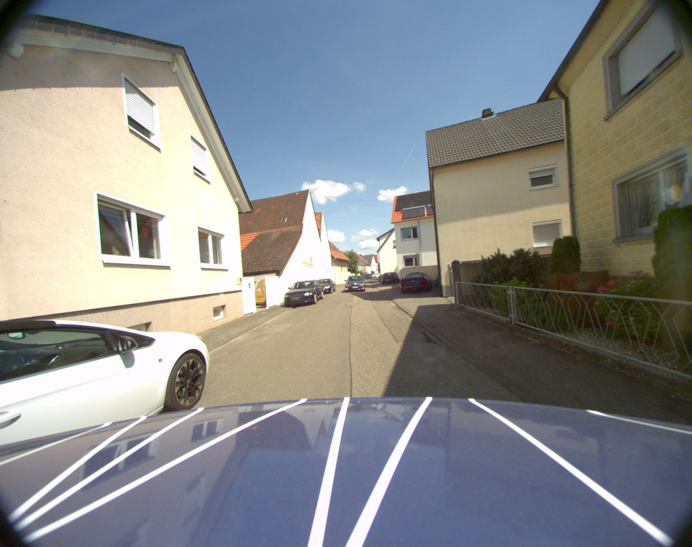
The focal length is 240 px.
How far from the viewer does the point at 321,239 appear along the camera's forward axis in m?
30.1

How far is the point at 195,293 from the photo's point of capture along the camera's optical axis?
763 cm

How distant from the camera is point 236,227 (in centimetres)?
1077

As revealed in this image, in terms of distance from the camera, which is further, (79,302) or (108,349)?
(79,302)

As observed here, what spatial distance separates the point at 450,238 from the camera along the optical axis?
475 inches

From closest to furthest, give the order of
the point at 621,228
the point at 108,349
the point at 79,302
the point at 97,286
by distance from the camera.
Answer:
1. the point at 108,349
2. the point at 79,302
3. the point at 97,286
4. the point at 621,228

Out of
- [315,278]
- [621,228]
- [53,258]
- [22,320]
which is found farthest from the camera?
[315,278]

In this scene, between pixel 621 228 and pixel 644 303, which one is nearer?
pixel 644 303

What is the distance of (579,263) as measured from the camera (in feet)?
19.7

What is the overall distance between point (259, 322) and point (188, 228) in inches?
172

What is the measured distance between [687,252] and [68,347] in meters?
7.10

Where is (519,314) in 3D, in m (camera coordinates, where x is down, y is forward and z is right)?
(0.86, 5.43, 3.86)

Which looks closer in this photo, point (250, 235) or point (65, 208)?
point (65, 208)

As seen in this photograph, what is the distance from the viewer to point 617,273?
5609 mm

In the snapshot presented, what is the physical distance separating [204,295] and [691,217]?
11.3 metres

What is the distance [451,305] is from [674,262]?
674 cm

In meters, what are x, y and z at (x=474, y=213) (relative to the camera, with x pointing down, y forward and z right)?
(-3.03, 11.66, 6.11)

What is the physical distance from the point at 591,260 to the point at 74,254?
11.6m

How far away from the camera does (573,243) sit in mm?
6049

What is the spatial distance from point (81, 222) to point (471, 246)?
13.1 metres

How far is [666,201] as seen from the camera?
4.61 metres

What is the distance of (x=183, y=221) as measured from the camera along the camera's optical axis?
7327 mm

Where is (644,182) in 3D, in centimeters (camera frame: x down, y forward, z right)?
(-192, 502, 614)
